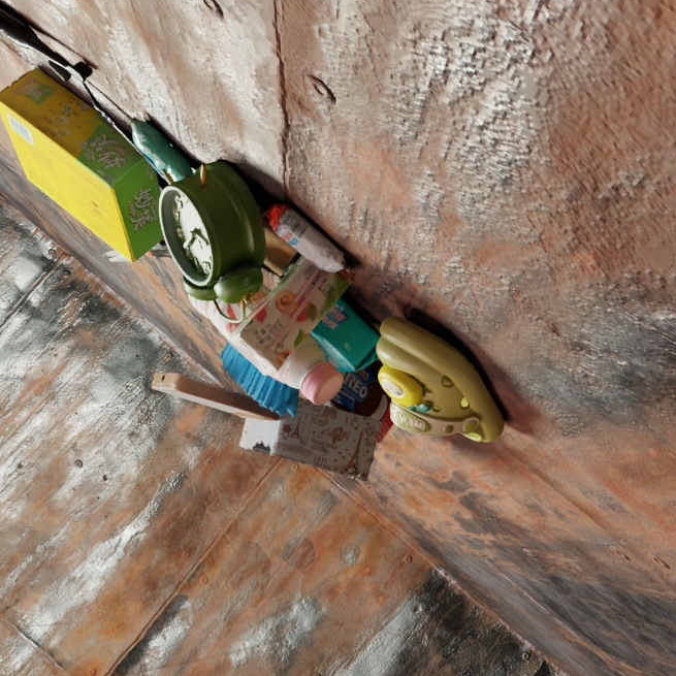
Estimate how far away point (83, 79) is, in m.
1.014
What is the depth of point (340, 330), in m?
0.983
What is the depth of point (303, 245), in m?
0.843
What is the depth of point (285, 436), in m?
1.124
